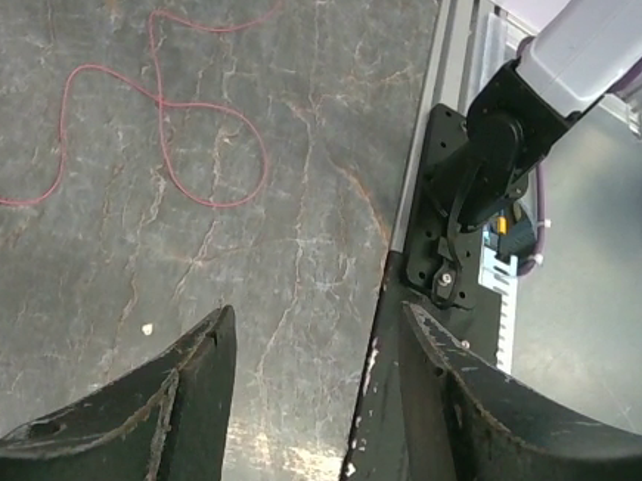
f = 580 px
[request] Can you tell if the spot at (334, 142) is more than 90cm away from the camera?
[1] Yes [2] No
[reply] [2] No
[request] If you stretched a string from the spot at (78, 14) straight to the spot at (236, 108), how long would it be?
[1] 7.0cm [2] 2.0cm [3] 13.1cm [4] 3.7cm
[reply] [3] 13.1cm
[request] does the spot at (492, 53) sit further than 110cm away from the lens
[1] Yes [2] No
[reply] [2] No
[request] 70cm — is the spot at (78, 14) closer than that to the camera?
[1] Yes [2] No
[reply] [1] Yes
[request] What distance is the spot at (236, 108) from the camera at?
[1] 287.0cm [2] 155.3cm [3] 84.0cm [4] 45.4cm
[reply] [4] 45.4cm
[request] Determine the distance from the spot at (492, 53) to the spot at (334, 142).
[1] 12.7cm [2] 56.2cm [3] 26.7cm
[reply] [3] 26.7cm
